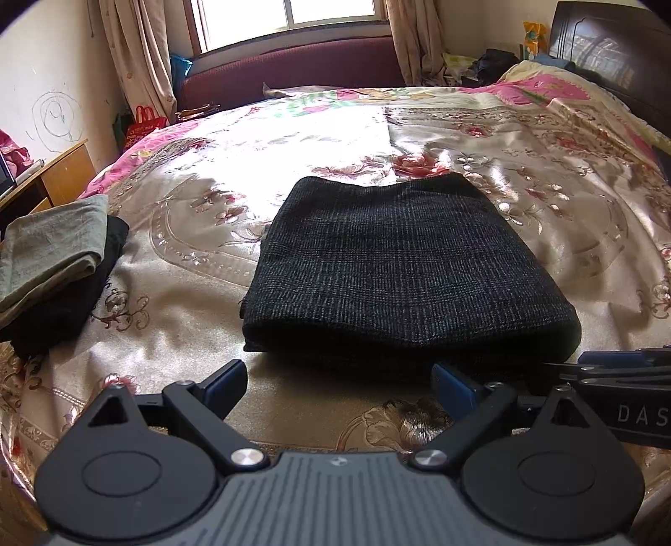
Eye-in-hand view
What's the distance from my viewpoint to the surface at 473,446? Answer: Approximately 64 millimeters
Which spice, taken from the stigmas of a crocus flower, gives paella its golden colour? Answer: Saffron
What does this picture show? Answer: A black and grey gripper faces a dark checked folded cloth on a bed with a shiny floral cover, with a curtained window behind.
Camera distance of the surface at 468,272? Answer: Approximately 198 millimeters
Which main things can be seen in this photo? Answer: Bed, folded cloths, gripper, curtains, window
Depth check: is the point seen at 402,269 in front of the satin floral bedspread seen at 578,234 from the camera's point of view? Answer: Yes
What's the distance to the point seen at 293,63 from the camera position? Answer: Approximately 1725 millimeters
